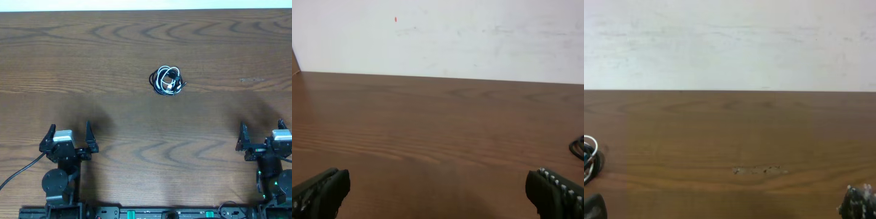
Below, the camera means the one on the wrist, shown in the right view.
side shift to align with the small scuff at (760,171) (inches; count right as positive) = 2.5
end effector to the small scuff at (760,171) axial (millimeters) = 235
